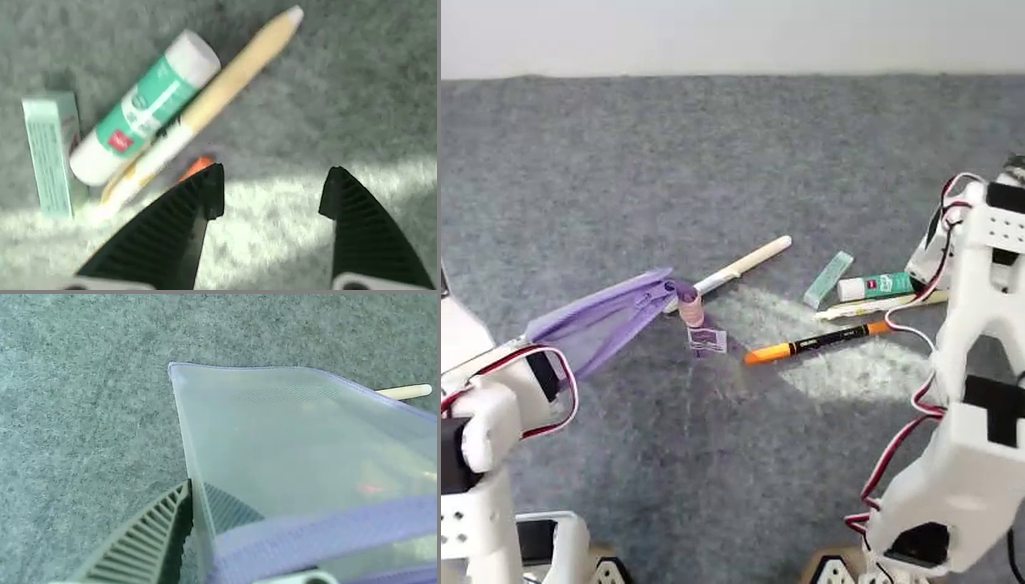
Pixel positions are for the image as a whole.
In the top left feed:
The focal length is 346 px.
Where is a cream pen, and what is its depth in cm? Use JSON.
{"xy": [231, 78], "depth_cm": 14.7}
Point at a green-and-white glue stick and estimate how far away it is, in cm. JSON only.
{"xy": [147, 117], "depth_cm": 14.6}
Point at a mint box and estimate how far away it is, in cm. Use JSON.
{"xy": [48, 153], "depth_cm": 15.5}
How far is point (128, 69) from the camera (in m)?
0.157
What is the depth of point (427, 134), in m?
0.160
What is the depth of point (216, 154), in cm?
16.9
